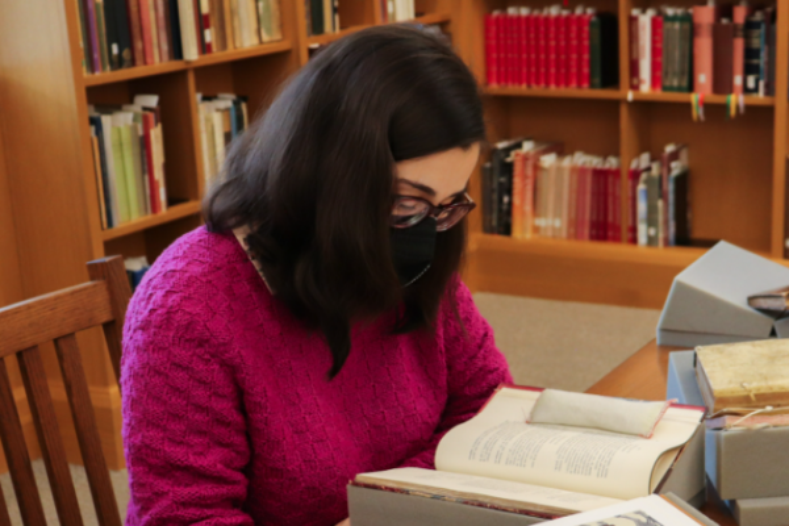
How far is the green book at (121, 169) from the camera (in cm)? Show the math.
Edge pixels: (114, 114), (126, 221)
Real span ≈ 27.7 cm
Apparent span = √((126 − 114)² + (221 − 114)²) = 108 px
Focal length ≈ 940 px
Depth = focal length × real span / apparent span = 940 × 27.7 / 108 = 241.1 cm
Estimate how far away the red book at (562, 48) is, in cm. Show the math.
Edge pixels: (562, 8), (560, 87)
Real span ≈ 29.0 cm
Apparent span = √((562 − 560)² + (87 − 8)²) = 79 px
Depth = focal length × real span / apparent span = 940 × 29.0 / 79 = 345.1 cm
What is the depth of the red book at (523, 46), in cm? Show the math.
Edge pixels: (524, 6), (523, 86)
Real span ≈ 30.1 cm
Apparent span = √((524 − 523)² + (86 − 6)²) = 80 px
Depth = focal length × real span / apparent span = 940 × 30.1 / 80 = 353.7 cm
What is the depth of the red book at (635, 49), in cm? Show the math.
Edge pixels: (635, 8), (633, 89)
Real span ≈ 28.9 cm
Apparent span = √((635 − 633)² + (89 − 8)²) = 81 px
Depth = focal length × real span / apparent span = 940 × 28.9 / 81 = 335.4 cm
